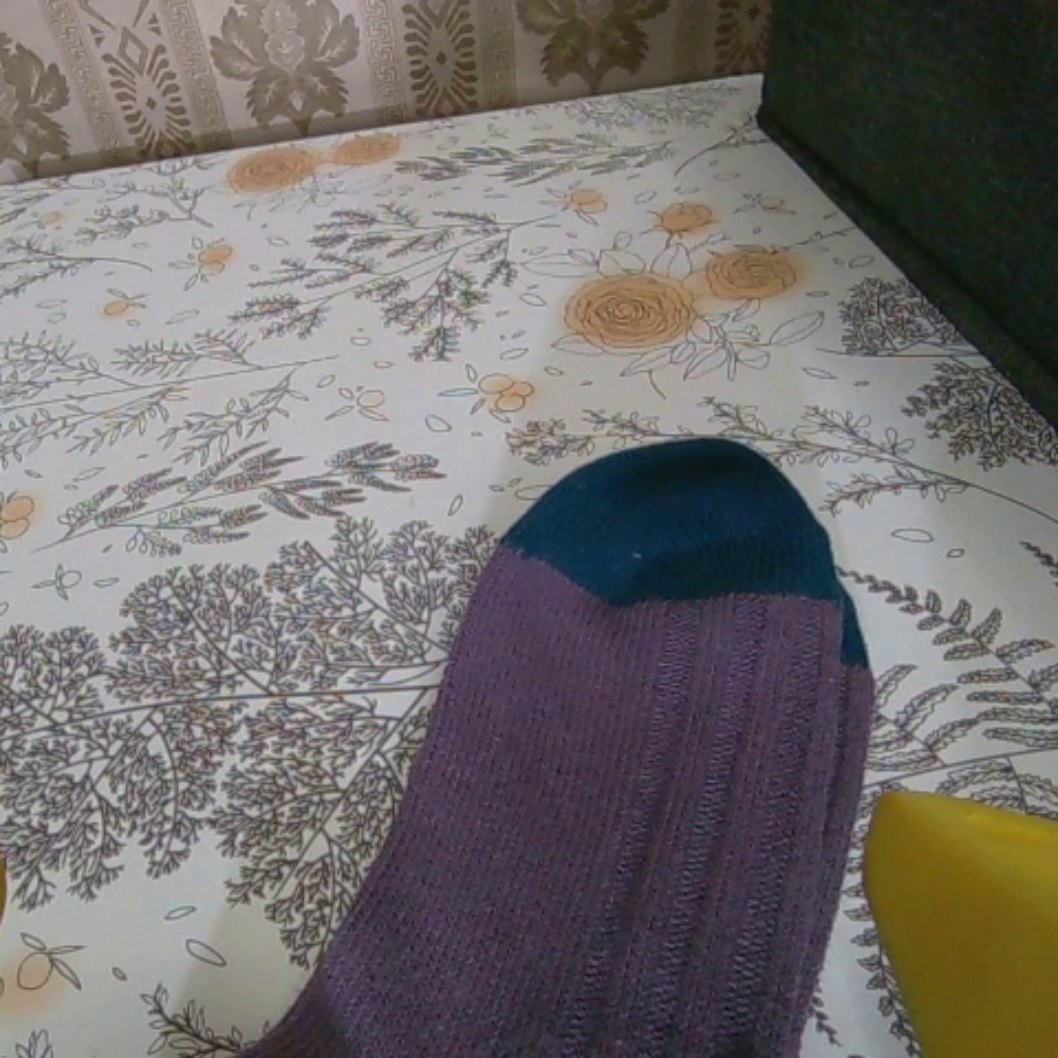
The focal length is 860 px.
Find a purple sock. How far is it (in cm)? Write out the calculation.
Pixel: (605, 876)
Edges: (433, 720), (831, 916)
Apparent size = sqrt((831 - 433)^2 + (916 - 720)^2) = 444 px
True size ≈ 7.7 cm
Depth = focal length * true size / apparent size = 860 * 7.7 / 444 = 14.9 cm
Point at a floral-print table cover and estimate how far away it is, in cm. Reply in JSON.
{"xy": [109, 567], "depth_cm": 22.7}
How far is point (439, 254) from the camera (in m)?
0.303
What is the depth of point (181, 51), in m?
0.395
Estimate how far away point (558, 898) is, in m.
0.147
